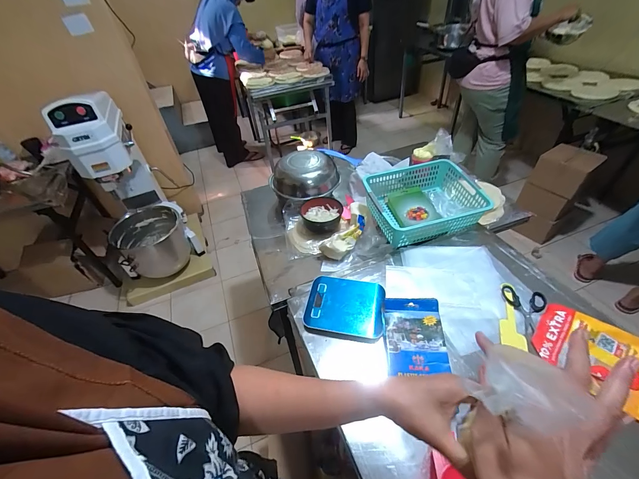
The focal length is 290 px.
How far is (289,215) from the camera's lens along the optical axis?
103.3 centimetres

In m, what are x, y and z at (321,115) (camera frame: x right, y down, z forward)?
(0.016, -1.008, 2.343)

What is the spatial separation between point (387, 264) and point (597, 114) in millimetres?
1791

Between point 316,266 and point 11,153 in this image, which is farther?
point 11,153

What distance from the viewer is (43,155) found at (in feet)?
4.98

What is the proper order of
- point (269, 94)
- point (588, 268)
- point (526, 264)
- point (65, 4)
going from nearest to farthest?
point (526, 264) → point (65, 4) → point (588, 268) → point (269, 94)

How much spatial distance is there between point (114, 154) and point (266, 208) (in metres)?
0.79

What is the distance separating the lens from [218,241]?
6.863 ft

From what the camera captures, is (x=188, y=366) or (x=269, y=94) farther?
(x=269, y=94)

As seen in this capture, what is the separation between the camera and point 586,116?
168.1 centimetres

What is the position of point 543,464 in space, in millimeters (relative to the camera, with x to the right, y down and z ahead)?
(150, 151, 193)

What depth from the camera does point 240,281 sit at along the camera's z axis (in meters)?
1.81

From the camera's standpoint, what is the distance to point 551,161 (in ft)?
5.11

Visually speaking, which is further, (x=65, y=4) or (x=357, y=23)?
(x=357, y=23)

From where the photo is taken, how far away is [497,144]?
1844mm

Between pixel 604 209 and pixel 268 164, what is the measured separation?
2.69 metres

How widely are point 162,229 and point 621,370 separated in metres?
1.99

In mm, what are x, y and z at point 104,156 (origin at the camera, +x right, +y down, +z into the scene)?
(-955, -369, 1283)

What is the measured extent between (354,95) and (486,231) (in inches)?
87.44

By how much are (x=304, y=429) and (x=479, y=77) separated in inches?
78.43

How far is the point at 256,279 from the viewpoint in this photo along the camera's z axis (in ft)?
5.91

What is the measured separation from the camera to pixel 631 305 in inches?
56.68

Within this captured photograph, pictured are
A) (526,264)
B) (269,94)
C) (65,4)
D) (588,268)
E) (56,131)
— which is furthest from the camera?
(269,94)
